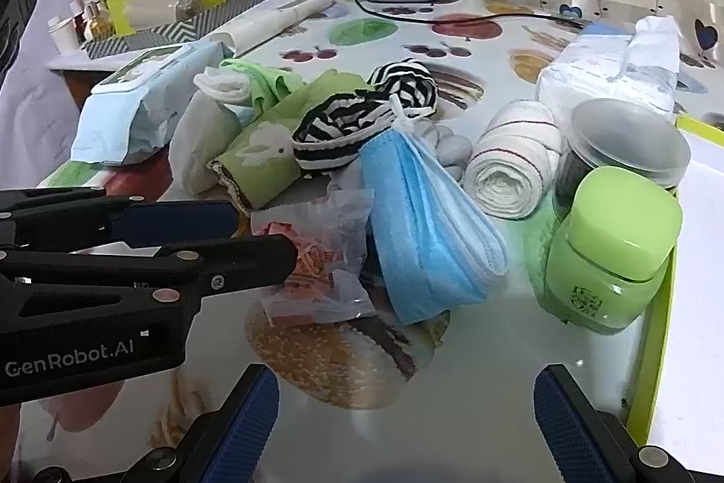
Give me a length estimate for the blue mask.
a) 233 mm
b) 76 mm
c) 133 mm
b
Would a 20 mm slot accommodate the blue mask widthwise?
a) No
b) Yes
a
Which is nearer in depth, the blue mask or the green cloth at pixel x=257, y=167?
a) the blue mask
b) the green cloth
a
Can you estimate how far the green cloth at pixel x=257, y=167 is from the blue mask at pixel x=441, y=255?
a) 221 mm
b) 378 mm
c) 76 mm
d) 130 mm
d
